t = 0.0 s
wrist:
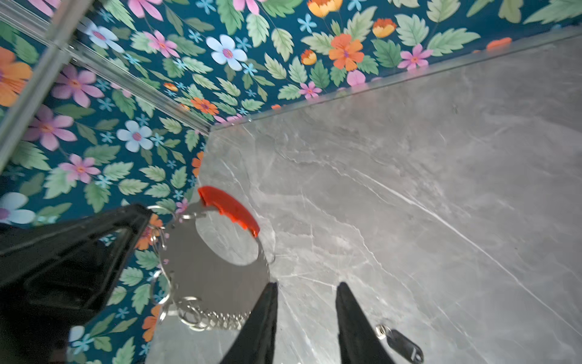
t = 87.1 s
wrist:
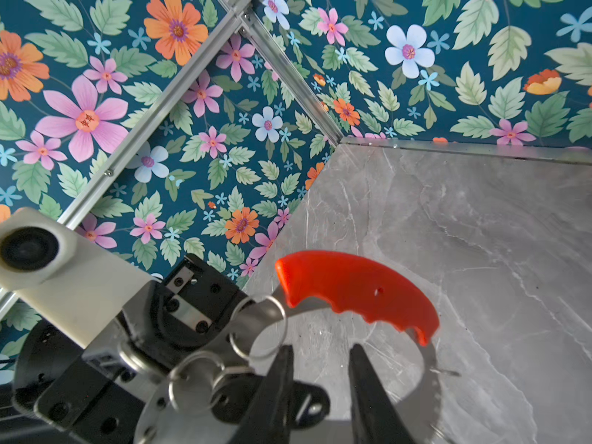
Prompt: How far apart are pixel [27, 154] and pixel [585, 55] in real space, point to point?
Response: Roughly 33.9 in.

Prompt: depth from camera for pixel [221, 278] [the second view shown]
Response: About 7.4 in from the camera.

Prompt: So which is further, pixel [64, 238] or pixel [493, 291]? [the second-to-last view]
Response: Pixel [493, 291] sits farther back.

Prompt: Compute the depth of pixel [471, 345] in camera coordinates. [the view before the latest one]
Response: I'd estimate 10.2 in.

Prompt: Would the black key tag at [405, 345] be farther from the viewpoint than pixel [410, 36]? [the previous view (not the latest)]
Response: no

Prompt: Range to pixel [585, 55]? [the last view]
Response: About 9.5 in.

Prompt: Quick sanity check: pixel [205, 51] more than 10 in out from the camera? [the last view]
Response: yes

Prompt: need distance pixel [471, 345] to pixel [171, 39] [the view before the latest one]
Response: ~29.3 in

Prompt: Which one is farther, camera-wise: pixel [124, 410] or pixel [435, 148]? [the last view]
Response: That's pixel [435, 148].

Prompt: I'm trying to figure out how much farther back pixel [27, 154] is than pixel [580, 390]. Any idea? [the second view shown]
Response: About 11.5 in further away.

